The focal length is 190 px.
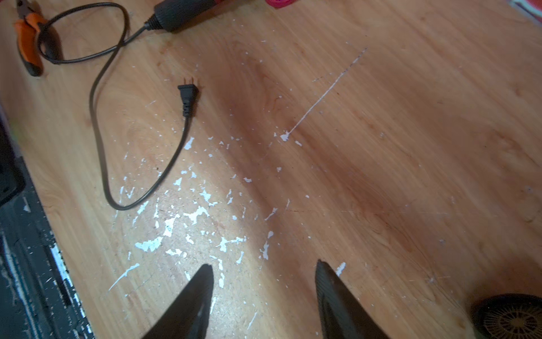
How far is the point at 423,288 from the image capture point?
0.714 ft

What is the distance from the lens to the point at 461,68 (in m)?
0.26

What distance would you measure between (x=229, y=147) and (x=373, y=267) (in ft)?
0.76

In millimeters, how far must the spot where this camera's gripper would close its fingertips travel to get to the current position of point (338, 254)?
172

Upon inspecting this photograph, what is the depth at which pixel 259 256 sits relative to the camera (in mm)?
241

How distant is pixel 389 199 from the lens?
23.8cm

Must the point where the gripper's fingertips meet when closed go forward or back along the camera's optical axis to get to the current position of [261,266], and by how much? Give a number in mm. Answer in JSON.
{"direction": "forward", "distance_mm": 144}

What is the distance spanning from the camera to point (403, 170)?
243 millimetres

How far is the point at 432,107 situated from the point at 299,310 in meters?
0.30

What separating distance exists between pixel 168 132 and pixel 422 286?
378 millimetres

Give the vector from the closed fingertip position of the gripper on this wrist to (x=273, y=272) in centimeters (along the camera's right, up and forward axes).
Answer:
(0.9, -7.4, 14.1)

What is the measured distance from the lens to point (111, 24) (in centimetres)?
33.8

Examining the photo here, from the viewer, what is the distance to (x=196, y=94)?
0.29 meters

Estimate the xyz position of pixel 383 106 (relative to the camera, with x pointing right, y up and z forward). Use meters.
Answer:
(0.163, 0.075, 0.261)

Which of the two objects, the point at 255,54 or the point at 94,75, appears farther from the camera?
the point at 94,75

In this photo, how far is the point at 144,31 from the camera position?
1.073ft

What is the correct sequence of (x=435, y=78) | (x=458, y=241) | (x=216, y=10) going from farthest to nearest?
(x=216, y=10) > (x=435, y=78) > (x=458, y=241)

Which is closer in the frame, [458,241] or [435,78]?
[458,241]

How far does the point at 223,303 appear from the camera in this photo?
236 mm

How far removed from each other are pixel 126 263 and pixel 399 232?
0.35 metres

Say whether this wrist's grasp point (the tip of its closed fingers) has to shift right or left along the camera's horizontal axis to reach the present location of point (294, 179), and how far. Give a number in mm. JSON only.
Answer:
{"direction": "right", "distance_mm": 38}

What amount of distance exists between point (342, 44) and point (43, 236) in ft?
1.70

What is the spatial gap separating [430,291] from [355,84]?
0.26 metres

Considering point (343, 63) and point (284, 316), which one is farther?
point (343, 63)

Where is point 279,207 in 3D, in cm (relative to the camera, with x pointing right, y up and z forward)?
(1.8, -5.2, 25.0)

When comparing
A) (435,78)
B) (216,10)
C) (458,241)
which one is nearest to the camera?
(458,241)

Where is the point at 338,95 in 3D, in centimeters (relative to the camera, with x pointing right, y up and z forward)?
(10.4, 9.2, 27.0)
